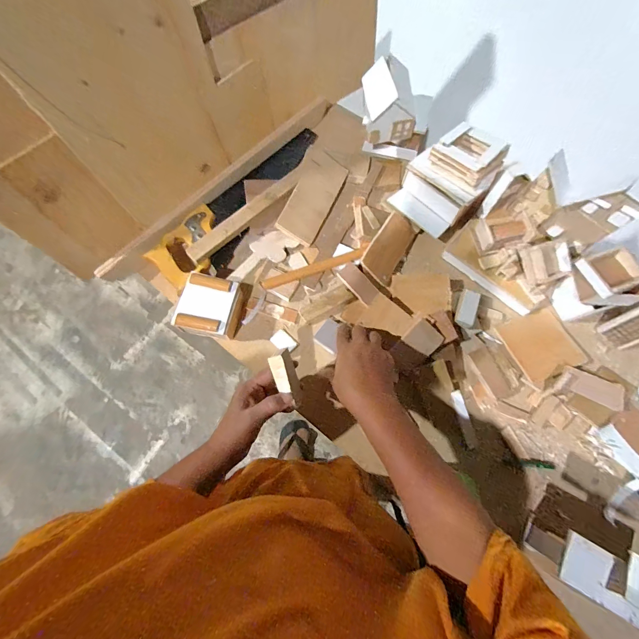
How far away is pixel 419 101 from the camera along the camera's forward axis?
1.919ft

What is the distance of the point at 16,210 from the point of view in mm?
439

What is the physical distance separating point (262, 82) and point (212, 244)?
0.306 meters

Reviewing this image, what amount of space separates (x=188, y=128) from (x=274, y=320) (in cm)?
35.4

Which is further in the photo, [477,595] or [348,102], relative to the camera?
[348,102]

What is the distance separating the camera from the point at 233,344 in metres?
0.528

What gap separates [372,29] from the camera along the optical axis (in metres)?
0.630

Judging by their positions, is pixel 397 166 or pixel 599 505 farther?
pixel 397 166

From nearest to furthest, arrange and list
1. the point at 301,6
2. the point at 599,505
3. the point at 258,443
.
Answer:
the point at 599,505 < the point at 301,6 < the point at 258,443

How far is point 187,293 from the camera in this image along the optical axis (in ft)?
1.624

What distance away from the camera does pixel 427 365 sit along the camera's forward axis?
49.3 centimetres

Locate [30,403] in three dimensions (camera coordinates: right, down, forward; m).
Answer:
(-1.228, 0.357, 1.352)

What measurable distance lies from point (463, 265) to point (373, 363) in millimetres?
276

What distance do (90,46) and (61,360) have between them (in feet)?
4.678

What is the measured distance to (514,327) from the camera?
531mm

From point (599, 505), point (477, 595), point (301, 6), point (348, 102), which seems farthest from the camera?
point (348, 102)

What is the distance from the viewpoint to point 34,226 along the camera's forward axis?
1.522ft

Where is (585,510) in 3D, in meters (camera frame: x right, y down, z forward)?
(0.369, 0.264, 0.444)

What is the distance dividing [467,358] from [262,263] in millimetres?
381

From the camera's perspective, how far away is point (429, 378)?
1.612 feet

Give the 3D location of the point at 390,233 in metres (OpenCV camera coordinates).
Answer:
(0.124, -0.151, 0.551)

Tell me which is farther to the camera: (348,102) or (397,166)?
(348,102)

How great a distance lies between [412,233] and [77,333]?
1.538 meters
